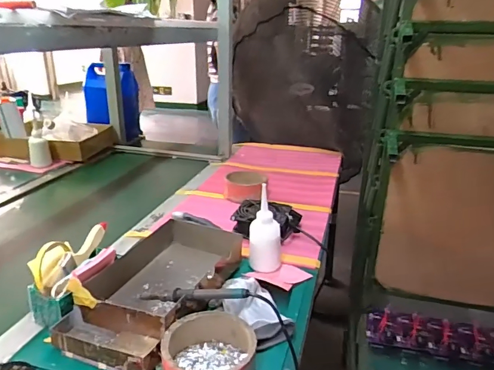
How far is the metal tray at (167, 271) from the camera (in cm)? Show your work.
Edge pixels: (101, 327), (226, 231)
Physical size ≈ 27.6 cm
Size in pixels = √((226 − 101)² + (327 − 231)²) = 158 px
Focal length ≈ 400 px
Distance from the camera = focal length × physical size / size in pixels = 400 × 27.6 / 158 = 69.9 cm
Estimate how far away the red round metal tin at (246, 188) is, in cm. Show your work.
Edge pixels: (225, 182), (267, 182)
Physical size ≈ 11.7 cm
Size in pixels = 267 − 225 = 42 px
Distance from the camera = focal length × physical size / size in pixels = 400 × 11.7 / 42 = 111.4 cm
